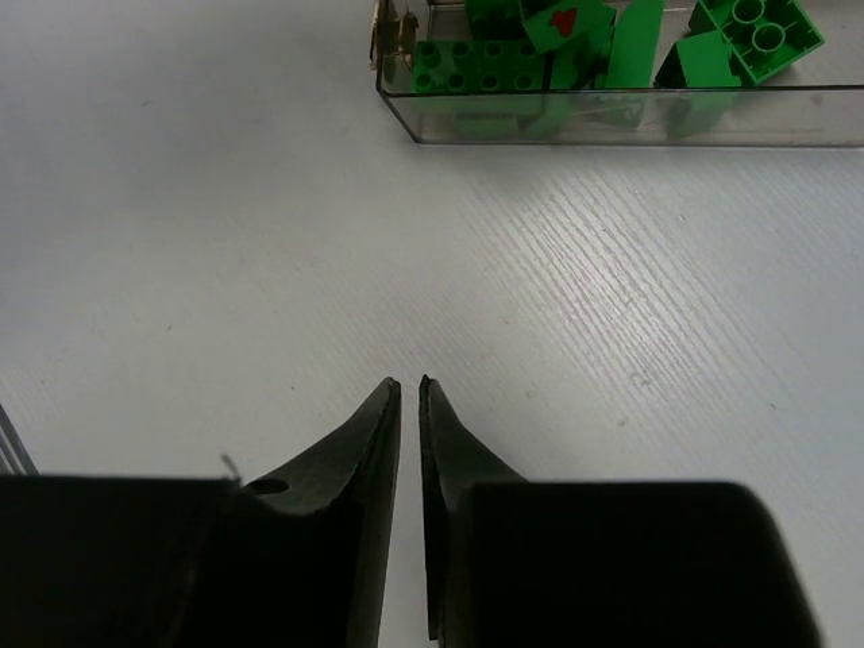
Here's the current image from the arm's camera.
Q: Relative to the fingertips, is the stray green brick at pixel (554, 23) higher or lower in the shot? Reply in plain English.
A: The stray green brick at pixel (554, 23) is higher in the shot.
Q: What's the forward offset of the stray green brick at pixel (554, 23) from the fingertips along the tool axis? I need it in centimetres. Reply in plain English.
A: To be level with the stray green brick at pixel (554, 23), the gripper must still advance 16.9 centimetres.
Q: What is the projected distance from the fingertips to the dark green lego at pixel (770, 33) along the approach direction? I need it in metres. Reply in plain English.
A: Measured along the approach axis, the fingertips are short of the dark green lego at pixel (770, 33) by 0.172 metres.
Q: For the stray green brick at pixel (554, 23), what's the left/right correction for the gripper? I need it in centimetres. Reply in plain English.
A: With respect to the gripper tips, the lateral displacement of the stray green brick at pixel (554, 23) is 5.9 centimetres right.
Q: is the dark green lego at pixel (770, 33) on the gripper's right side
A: yes
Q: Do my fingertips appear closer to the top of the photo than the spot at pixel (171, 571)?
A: Yes.
